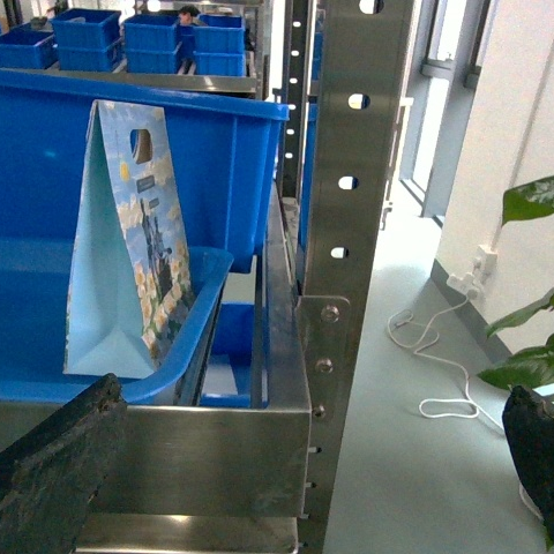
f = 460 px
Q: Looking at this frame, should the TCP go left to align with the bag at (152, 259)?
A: yep
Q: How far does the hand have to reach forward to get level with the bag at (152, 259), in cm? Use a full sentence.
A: The bag at (152, 259) lies ahead of the gripper tips, along the gripper axis, by 18.2 cm.
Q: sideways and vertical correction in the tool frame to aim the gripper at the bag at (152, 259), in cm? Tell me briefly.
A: Move the gripper 8.9 cm left and 6.0 cm down.
